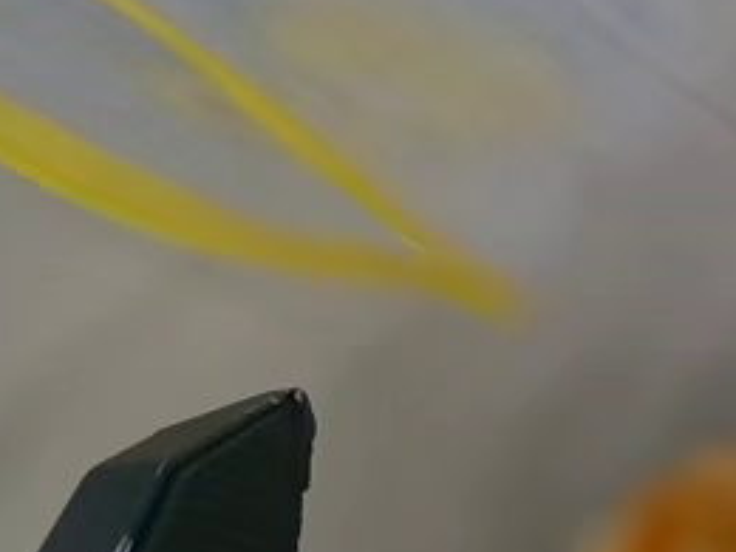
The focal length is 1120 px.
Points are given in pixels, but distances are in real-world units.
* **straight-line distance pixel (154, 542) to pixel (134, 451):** 14 millimeters.
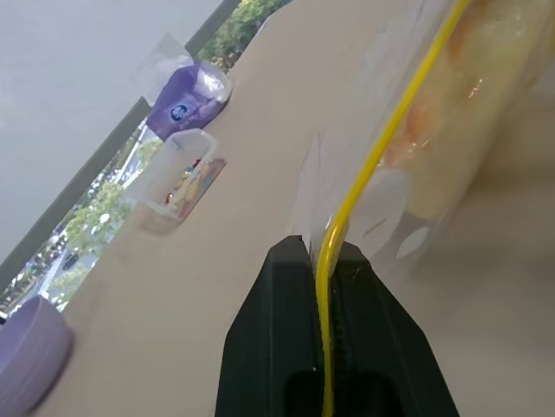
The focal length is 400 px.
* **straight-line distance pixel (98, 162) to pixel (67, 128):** 71 millimeters.
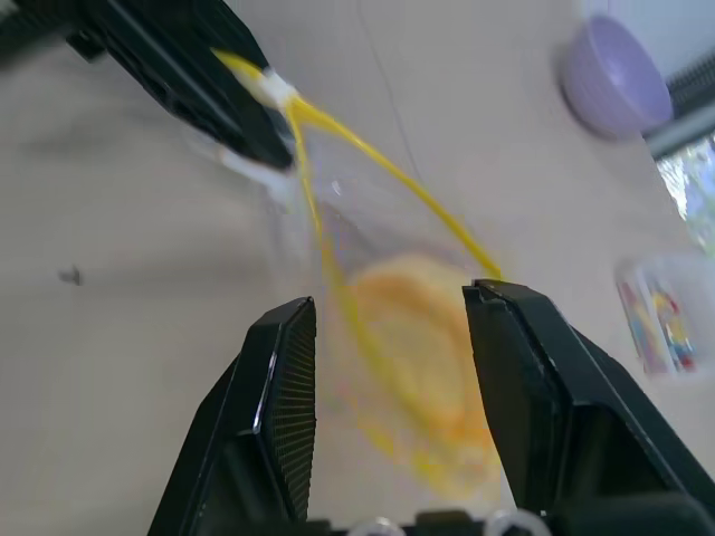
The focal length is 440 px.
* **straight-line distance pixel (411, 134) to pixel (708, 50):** 523 millimeters.
